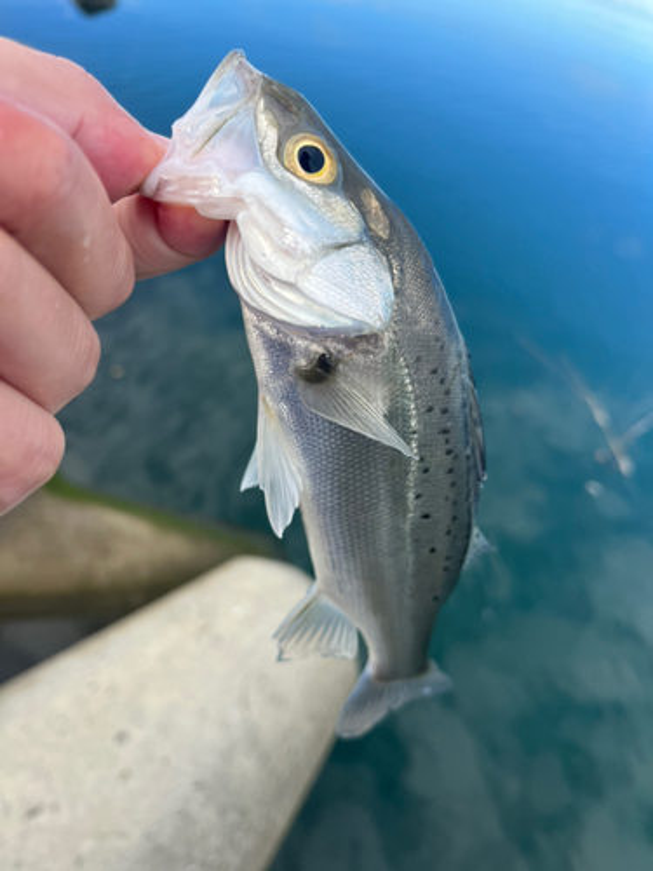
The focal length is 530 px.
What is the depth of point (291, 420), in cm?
11.8
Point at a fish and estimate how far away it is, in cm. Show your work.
Pixel: (340, 380)
Edge pixels: (241, 51), (424, 694)
Span in pixels = sqrt((424 - 241)^2 + (694 - 51)^2) = 669 px
Real span: about 14.0 cm
Distance = focal length * real span / span in pixels = 530 * 14.0 / 669 = 11.1 cm
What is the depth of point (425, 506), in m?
0.127
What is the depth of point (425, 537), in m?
0.131
